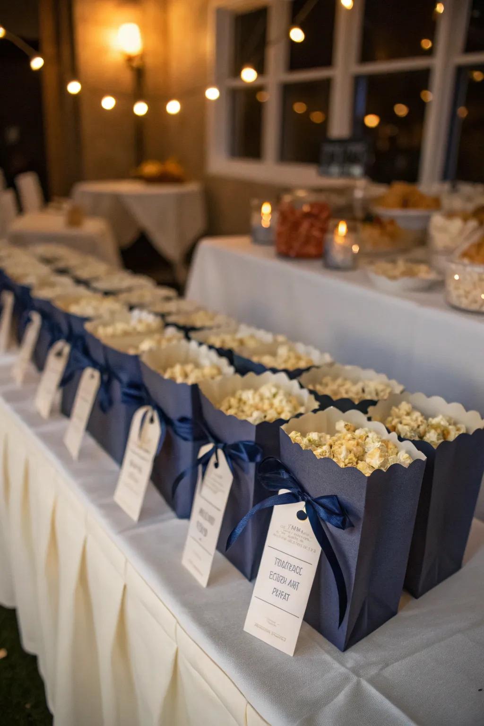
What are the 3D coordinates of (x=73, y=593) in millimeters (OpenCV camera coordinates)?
(-262, 359, 897)

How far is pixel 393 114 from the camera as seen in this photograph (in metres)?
3.24

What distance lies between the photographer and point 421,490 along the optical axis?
671mm

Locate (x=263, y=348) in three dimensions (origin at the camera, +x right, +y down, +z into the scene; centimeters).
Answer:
(4, -3, 103)

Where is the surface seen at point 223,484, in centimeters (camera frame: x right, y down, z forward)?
(-2, 15, 73)

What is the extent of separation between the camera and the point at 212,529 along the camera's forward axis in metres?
0.72

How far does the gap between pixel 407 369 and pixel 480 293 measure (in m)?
0.21

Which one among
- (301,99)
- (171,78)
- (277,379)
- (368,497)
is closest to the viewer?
(368,497)

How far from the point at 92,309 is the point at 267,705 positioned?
858 millimetres

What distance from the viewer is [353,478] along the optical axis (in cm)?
56

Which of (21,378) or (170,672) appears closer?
(170,672)

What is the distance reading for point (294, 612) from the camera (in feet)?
2.03

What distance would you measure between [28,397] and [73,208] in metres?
2.74

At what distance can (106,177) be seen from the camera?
533cm

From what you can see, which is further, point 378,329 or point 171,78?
point 171,78

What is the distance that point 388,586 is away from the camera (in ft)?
2.14

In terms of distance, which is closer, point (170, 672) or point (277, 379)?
point (170, 672)

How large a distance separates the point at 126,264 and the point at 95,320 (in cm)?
450

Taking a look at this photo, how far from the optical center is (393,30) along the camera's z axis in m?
3.11

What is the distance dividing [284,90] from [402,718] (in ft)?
13.5

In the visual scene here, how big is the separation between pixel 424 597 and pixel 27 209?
4.66m

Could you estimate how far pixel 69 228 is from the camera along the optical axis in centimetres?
362

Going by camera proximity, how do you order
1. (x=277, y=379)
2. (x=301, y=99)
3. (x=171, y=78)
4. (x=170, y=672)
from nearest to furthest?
(x=170, y=672) → (x=277, y=379) → (x=301, y=99) → (x=171, y=78)
